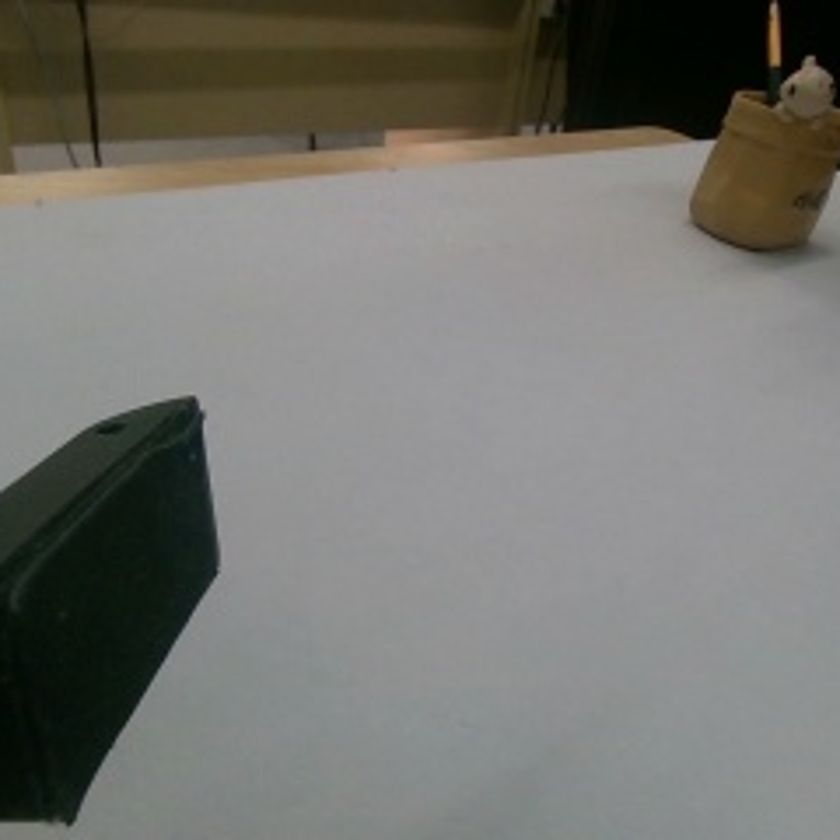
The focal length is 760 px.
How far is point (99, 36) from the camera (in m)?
1.32
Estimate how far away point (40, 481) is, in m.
0.07
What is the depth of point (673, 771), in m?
0.17
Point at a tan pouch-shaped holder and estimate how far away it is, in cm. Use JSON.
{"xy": [768, 176], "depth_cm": 43.4}
